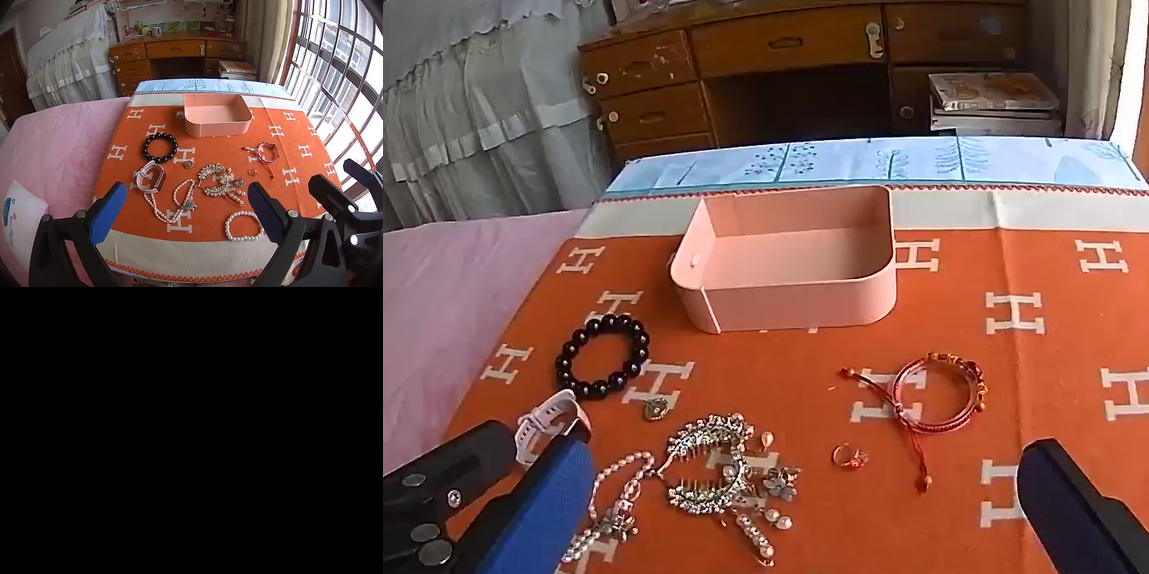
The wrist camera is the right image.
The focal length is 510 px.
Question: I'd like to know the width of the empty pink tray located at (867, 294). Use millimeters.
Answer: around 189mm

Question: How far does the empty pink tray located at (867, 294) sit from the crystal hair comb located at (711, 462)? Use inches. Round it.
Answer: around 6in

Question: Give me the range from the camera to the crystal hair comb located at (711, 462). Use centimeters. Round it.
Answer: around 32cm

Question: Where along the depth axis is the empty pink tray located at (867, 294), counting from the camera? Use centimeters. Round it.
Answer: around 37cm

